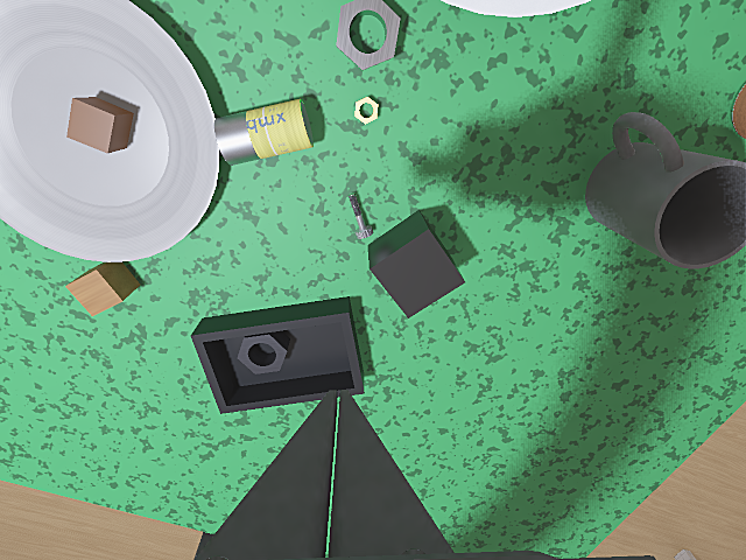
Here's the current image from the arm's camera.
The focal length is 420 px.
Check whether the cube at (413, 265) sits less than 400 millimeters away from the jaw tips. yes
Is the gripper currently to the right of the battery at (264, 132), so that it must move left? yes
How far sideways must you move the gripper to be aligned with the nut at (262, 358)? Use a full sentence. The off-center distance of the nut at (262, 358) from the gripper centerline is 0.08 meters to the left.
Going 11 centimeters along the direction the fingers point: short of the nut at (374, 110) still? yes
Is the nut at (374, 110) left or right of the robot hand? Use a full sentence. The side of the gripper that the nut at (374, 110) is on is the right.
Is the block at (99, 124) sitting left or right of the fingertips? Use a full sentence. Relative to the gripper, the block at (99, 124) is on the left.
